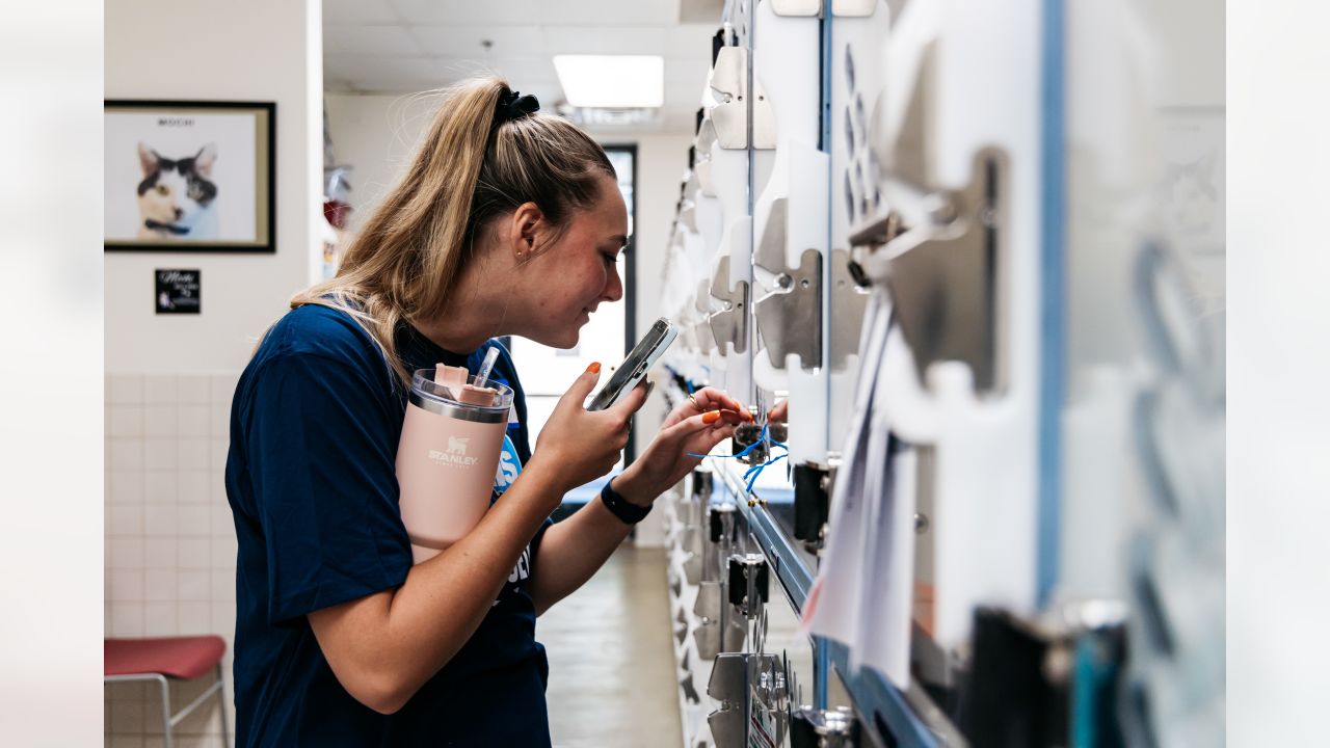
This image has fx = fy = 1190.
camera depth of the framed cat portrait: 2684 mm
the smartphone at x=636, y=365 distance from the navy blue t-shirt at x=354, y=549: 321 mm
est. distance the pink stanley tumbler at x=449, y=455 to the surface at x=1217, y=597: 679 mm
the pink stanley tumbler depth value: 1075 mm
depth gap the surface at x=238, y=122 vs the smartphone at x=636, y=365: 1488 mm
